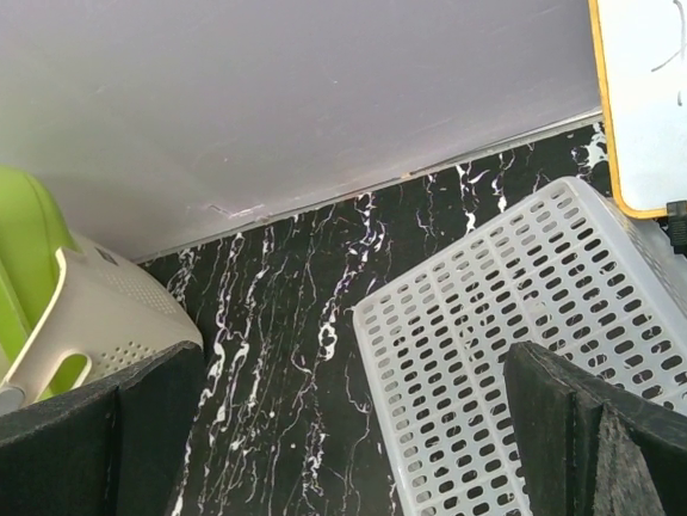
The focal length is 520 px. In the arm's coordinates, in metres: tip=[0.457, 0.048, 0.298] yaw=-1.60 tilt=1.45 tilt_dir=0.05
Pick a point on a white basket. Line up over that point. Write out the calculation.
White basket: at (564, 277)
Spot straight below the gripper: (589, 495)
Error right in the image ≈ 0.034 m (as if seen from straight overhead; perspective puts the point's pixel left of the landing spot)
Error up in the image ≈ 0.108 m
Image right, in the arm's axes = (cos(yaw), sin(yaw)) = (cos(-1.60), sin(-1.60)) = (-0.029, -1.000)
Image up, in the arm's axes = (-sin(yaw), cos(yaw)) = (1.000, -0.029)
Move = error right × image right + error up × image up = 0.034 × (-0.029, -1.000) + 0.108 × (1.000, -0.029) = (0.107, -0.037) m
Target = tip + move = (0.457, 0.048) + (0.107, -0.037) = (0.564, 0.011) m
Distance to move = √(0.107² + (-0.037)²) = 0.113 m
Lined up already (within 0.02 m)? 0.113 ≥ 0.02, so no
